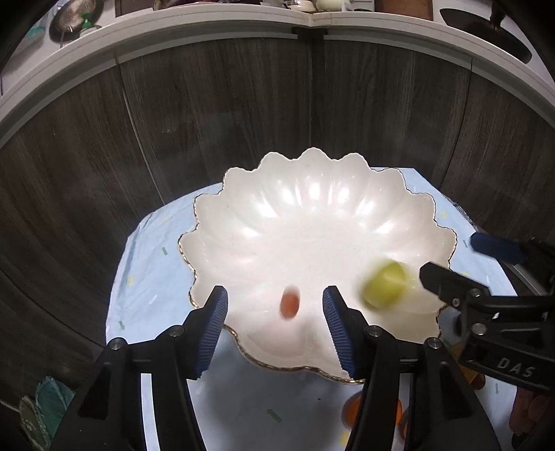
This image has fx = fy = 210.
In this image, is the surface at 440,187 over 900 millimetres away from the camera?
no
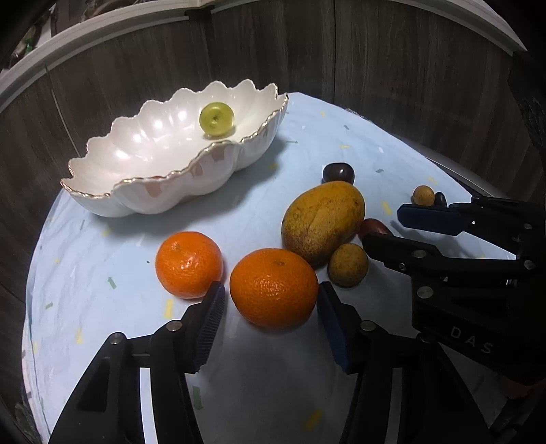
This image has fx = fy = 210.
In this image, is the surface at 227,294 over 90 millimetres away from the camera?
yes
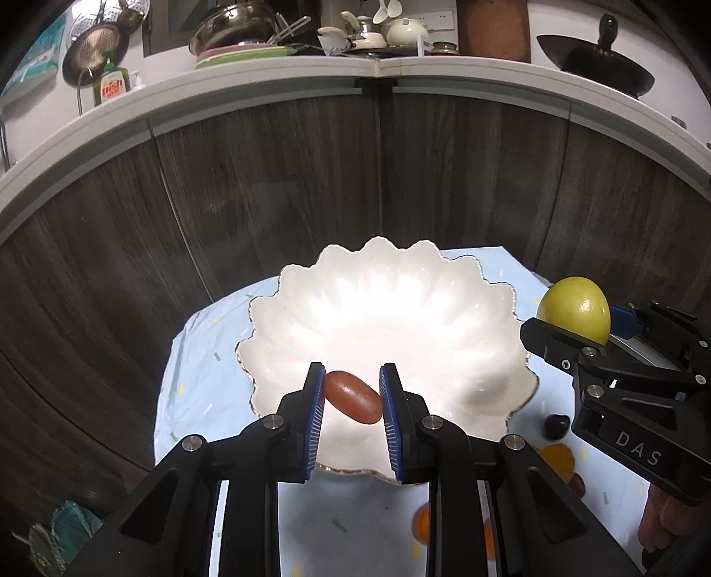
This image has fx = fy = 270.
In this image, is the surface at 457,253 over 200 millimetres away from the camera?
yes
